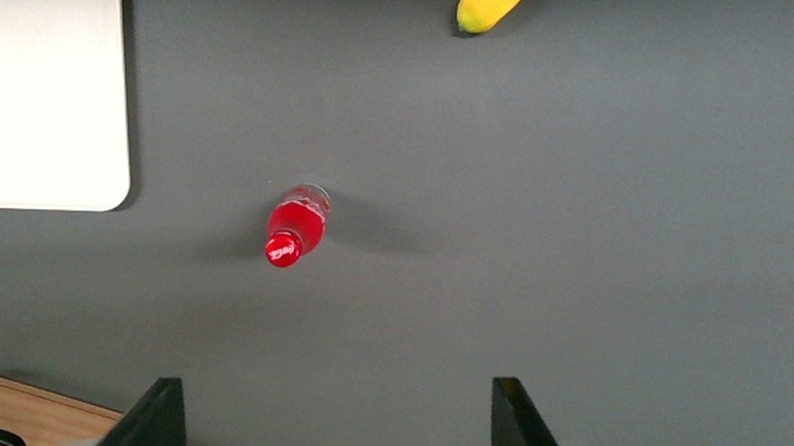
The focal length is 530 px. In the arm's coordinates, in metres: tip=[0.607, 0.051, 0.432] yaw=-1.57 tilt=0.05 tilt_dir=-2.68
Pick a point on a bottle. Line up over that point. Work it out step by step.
Bottle: pixel (297, 220)
Spot straight below the gripper: (348, 186)
Offset right in the picture ≈ -0.044 m
Offset up in the picture ≈ -0.011 m
Picture right, in the arm's axes = (cos(yaw), sin(yaw)) = (cos(-1.57), sin(-1.57)) = (0.001, -1.000)
Picture up, in the arm's axes = (-sin(yaw), cos(yaw)) = (1.000, 0.001)
Move = offset right · picture right + offset up · picture up = -0.044 · (0.001, -1.000) + (-0.011) · (1.000, 0.001) = (-0.011, 0.044) m
Goal = tip + move = (0.607, 0.051) + (-0.011, 0.044) = (0.596, 0.095) m
Distance to move = √((-0.011)² + 0.044²) = 0.045 m
Already lined up (within 0.02 m)? 0.045 ≥ 0.02, so no
